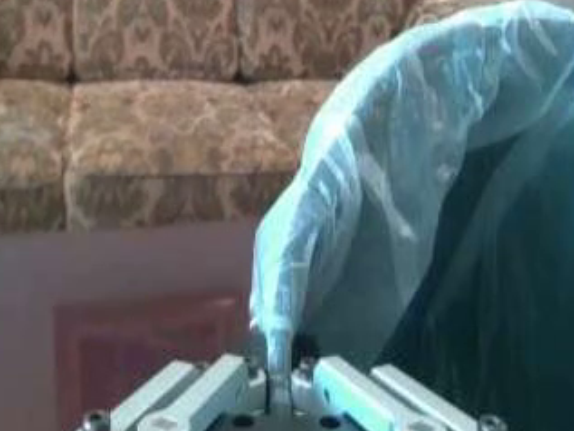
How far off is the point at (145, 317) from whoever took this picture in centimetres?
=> 82.0 centimetres
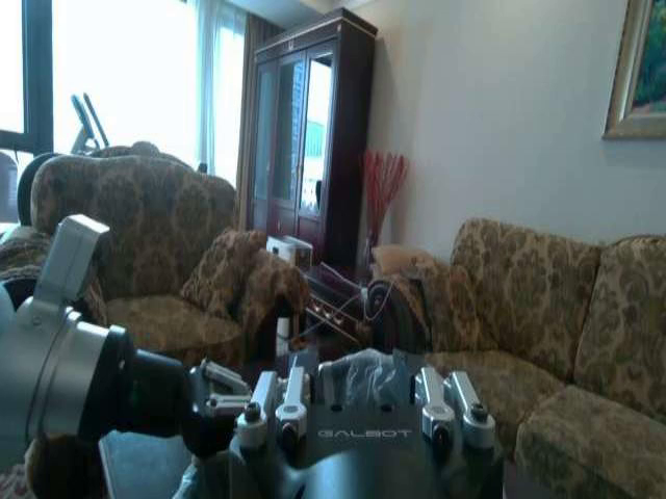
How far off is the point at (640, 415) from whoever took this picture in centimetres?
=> 136.9 centimetres
